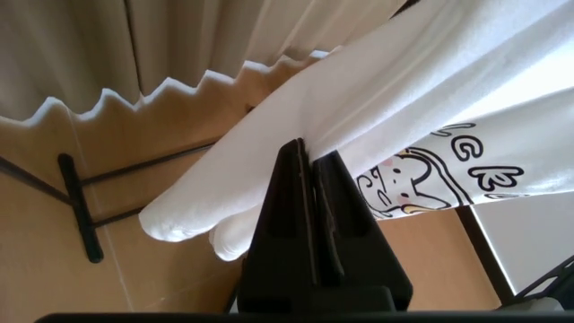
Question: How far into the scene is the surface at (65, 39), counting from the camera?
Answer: Close to 76.7 cm.

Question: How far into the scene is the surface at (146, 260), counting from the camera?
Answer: Close to 104.2 cm.

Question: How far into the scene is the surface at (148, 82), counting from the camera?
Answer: Close to 109.7 cm.

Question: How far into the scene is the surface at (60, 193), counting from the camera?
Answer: Close to 80.8 cm.

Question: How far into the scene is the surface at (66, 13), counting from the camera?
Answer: Close to 69.9 cm.

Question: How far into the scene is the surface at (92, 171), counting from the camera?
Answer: Close to 105.7 cm.

